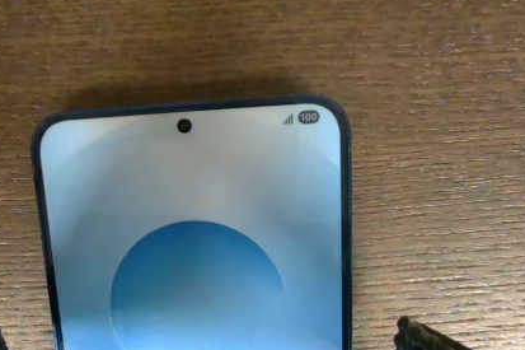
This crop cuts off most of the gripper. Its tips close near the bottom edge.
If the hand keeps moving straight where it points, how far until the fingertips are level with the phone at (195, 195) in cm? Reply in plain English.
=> Looking down the gripper's axis, the fingertips are behind the phone at (195, 195) by 2.0 cm.
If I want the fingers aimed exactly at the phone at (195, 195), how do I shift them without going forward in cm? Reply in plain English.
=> In the plane at right angles to the fingers, the tool must move to align with the phone at (195, 195) by 0.2 cm left and 2.9 cm up.
